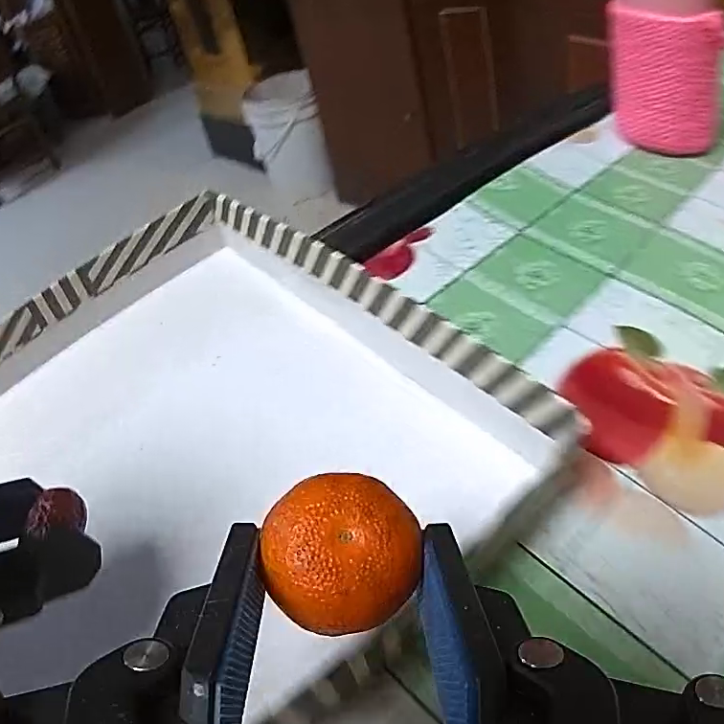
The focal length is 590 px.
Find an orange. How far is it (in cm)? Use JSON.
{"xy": [340, 554], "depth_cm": 10.4}
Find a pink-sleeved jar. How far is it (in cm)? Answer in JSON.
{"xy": [666, 82], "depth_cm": 28.9}
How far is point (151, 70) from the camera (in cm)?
351.5
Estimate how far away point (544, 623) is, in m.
0.165
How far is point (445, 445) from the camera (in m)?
0.208
